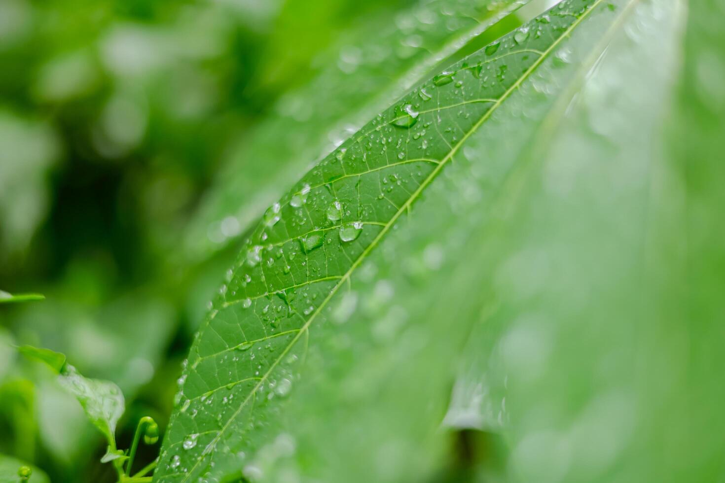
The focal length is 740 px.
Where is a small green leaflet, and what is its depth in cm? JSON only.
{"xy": [85, 391], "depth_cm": 13.1}
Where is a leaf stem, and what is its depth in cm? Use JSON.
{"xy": [135, 441], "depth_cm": 13.1}
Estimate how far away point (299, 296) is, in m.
0.115
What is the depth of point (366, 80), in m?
0.173
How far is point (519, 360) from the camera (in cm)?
9.0
